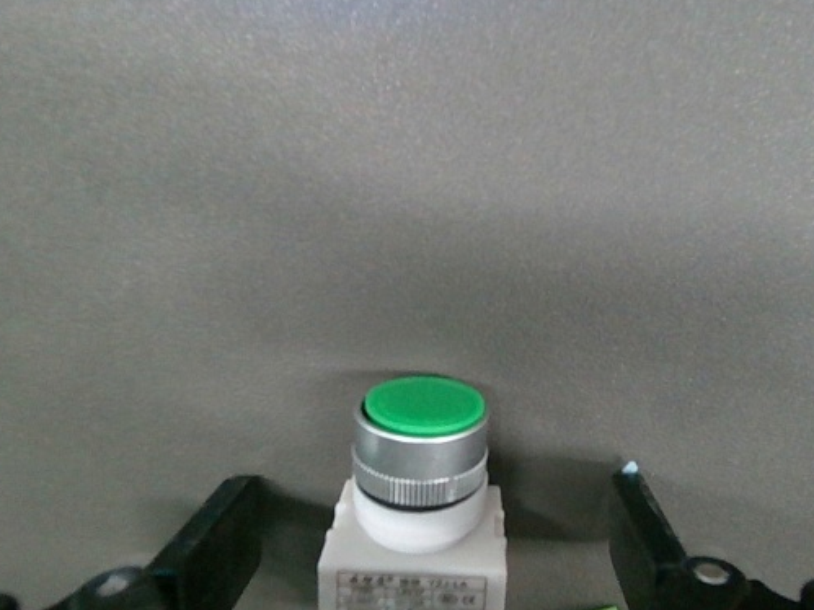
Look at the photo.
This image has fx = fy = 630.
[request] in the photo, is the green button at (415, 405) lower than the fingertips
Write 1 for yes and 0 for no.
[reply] 0
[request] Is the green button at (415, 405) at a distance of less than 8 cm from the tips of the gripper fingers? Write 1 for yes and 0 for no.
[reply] 1
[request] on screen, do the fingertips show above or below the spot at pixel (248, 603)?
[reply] above
